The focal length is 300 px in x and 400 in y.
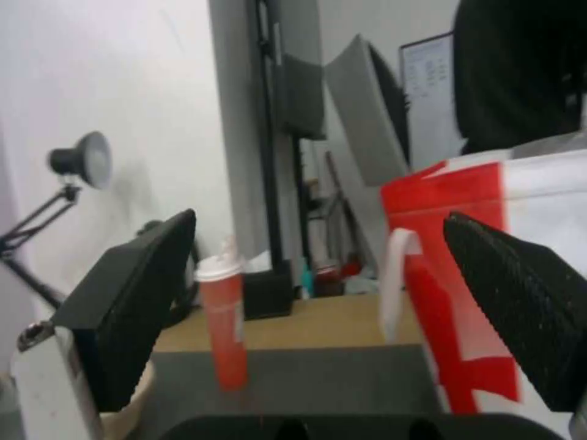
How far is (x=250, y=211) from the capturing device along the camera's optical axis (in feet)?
3.436

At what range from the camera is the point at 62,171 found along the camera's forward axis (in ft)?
2.583

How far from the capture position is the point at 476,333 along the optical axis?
27.7cm

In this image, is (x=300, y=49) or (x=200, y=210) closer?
(x=200, y=210)

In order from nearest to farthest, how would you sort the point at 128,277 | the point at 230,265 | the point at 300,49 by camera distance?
the point at 128,277 → the point at 230,265 → the point at 300,49

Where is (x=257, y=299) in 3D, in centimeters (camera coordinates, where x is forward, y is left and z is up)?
(83.0, 10.1, -17.3)

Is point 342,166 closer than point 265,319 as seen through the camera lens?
No

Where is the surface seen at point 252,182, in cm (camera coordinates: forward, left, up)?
(106.9, 14.7, 9.4)

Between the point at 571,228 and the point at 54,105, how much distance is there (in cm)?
131.2

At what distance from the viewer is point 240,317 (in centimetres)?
57.2

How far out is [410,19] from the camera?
2.949m

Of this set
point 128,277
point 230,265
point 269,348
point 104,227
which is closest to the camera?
point 128,277

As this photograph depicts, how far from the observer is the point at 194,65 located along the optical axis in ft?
2.902

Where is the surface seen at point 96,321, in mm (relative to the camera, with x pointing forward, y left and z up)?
(69, 46, -18)

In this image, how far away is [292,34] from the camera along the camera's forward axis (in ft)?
3.800

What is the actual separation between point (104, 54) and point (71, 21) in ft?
0.453

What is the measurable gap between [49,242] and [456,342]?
1316 millimetres

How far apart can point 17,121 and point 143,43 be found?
0.536 metres

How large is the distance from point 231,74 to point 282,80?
0.179 m

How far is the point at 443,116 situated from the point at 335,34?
1.304 m

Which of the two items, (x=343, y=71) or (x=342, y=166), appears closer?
(x=343, y=71)

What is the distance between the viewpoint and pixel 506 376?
259mm

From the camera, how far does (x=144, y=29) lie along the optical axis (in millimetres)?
902
